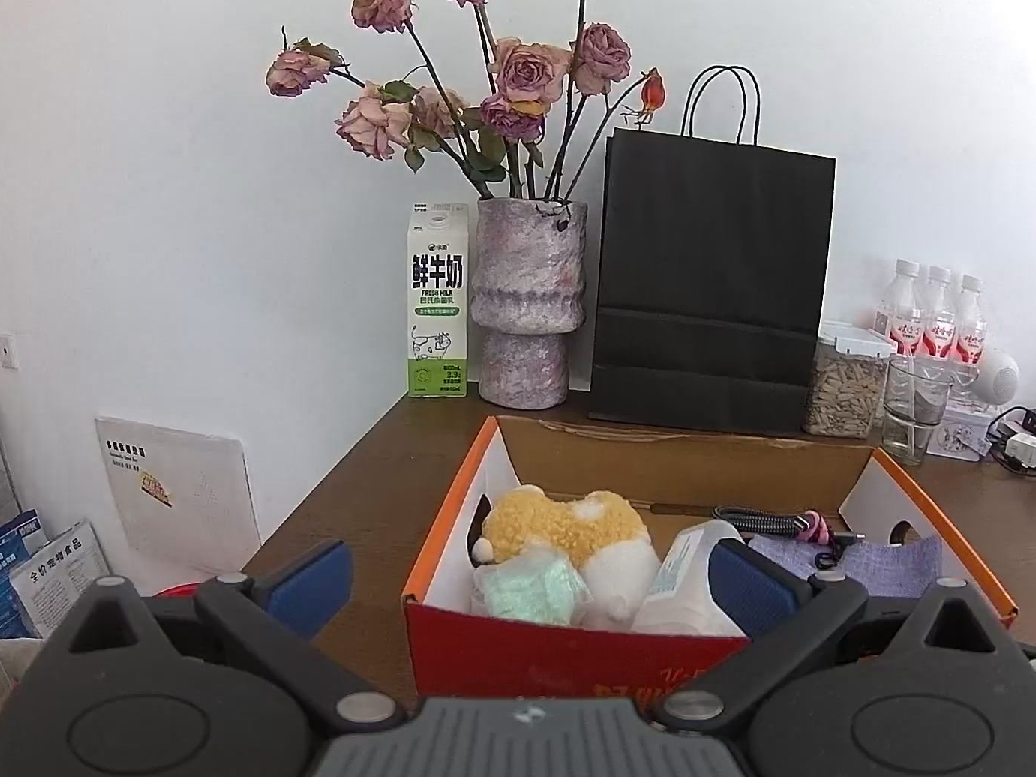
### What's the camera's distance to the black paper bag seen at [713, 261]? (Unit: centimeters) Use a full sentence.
In this image, the depth of the black paper bag seen at [713, 261] is roughly 57.7 cm.

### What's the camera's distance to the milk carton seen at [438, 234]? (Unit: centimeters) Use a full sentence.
In this image, the depth of the milk carton seen at [438, 234] is roughly 62.3 cm.

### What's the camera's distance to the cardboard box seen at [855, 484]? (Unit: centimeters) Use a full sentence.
In this image, the depth of the cardboard box seen at [855, 484] is roughly 42.7 cm.

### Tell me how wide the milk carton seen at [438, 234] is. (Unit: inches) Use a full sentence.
To grasp the milk carton seen at [438, 234], the gripper must open about 2.8 in.

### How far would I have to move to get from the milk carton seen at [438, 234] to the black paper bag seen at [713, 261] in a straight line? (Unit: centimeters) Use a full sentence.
The milk carton seen at [438, 234] and the black paper bag seen at [713, 261] are 31.3 cm apart.

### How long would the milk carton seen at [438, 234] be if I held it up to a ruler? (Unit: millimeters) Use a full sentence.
Based on the photo, the length of the milk carton seen at [438, 234] is estimated at 235 mm.

